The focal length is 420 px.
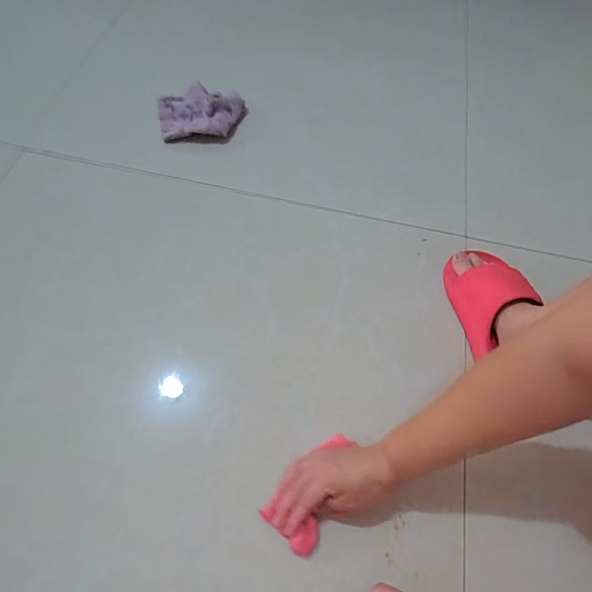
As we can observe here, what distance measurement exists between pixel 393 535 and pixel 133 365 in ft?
1.27

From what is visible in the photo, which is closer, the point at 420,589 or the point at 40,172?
the point at 420,589

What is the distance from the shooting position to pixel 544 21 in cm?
129.3

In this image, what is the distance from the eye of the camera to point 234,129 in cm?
78.3

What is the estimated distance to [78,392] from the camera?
54.4cm

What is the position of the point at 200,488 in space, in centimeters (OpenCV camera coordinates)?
(-11.3, 22.9, 49.4)

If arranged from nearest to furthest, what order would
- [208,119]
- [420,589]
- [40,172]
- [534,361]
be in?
1. [534,361]
2. [420,589]
3. [40,172]
4. [208,119]

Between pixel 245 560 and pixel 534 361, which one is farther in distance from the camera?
pixel 245 560

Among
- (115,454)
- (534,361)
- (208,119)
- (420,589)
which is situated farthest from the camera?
(208,119)

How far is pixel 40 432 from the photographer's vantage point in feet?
1.68

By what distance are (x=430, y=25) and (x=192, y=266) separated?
3.622ft

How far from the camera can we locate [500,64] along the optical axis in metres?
1.35

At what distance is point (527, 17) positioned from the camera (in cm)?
126.7

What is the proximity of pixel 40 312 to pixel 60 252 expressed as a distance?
0.319ft

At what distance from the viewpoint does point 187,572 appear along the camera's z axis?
448mm

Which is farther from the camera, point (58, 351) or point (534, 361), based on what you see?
point (58, 351)

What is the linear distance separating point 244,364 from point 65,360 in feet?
0.80

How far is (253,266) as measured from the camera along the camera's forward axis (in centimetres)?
64.8

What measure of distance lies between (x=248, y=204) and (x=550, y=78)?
4.244 feet

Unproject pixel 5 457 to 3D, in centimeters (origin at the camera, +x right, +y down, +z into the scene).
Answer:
(-34.4, 19.2, 49.2)

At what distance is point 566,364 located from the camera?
323 mm

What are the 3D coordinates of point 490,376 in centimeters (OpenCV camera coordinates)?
(17.2, 7.2, 36.8)

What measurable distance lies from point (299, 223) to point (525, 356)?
42.7cm
